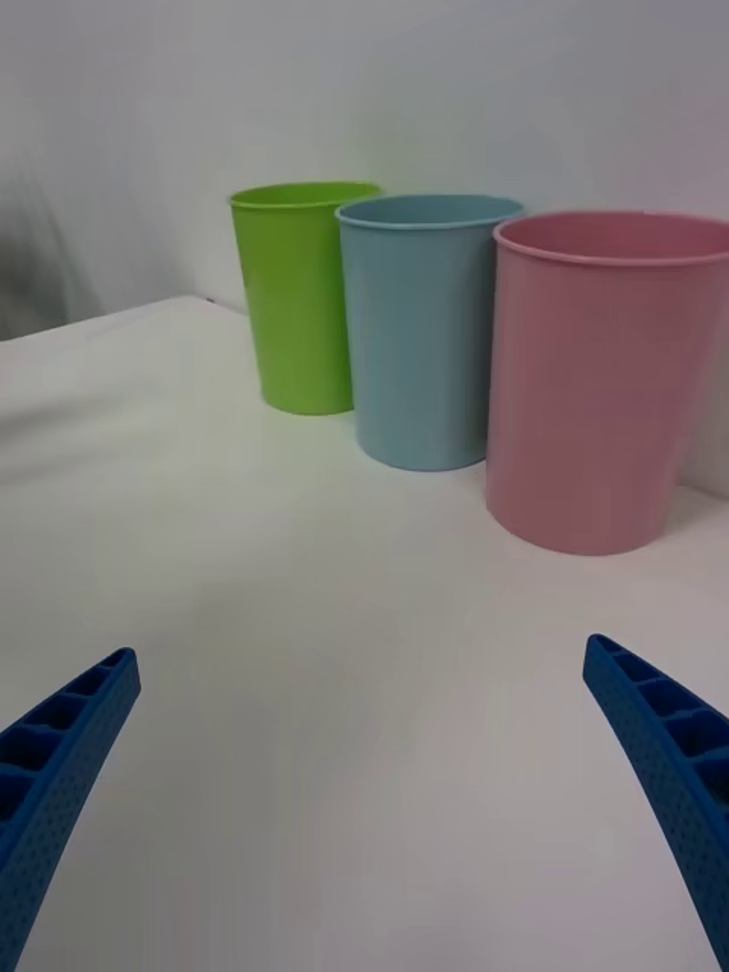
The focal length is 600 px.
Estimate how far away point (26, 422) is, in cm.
69.8
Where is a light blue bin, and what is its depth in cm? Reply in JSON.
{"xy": [424, 327], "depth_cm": 48.9}
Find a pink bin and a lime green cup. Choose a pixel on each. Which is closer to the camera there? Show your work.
Pink bin: pixel (608, 381), depth ≈ 38.3 cm
Lime green cup: pixel (301, 295), depth ≈ 59.7 cm
Compare the depths: 38.3 < 59.7
Closer: pink bin
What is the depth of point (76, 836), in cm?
30.0
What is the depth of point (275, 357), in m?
0.65
